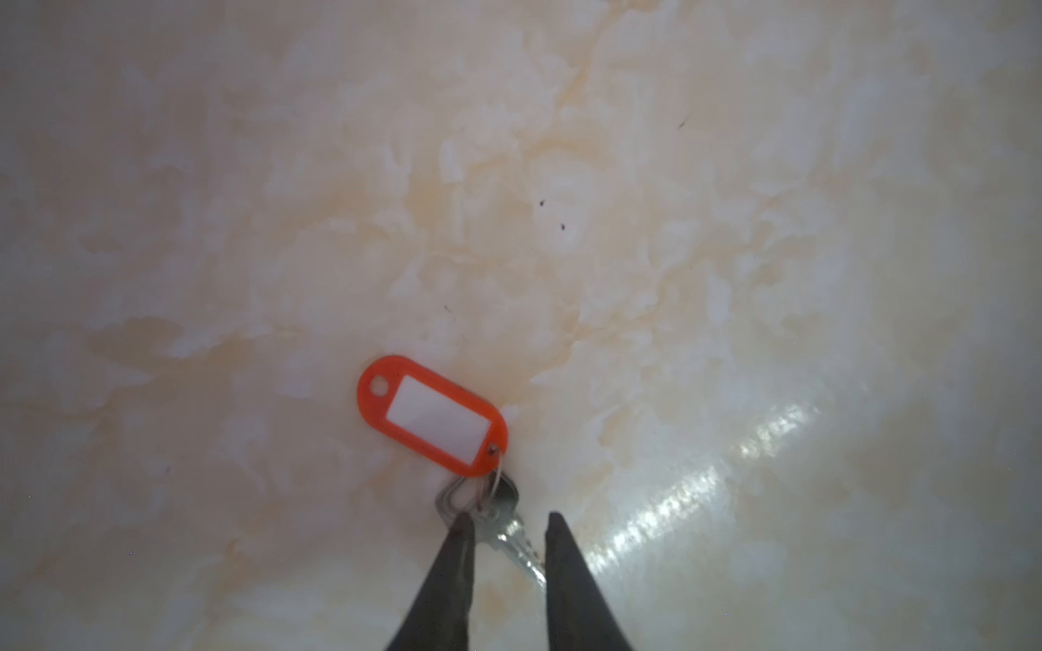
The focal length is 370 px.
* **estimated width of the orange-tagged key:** 23 mm
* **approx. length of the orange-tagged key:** 49 mm
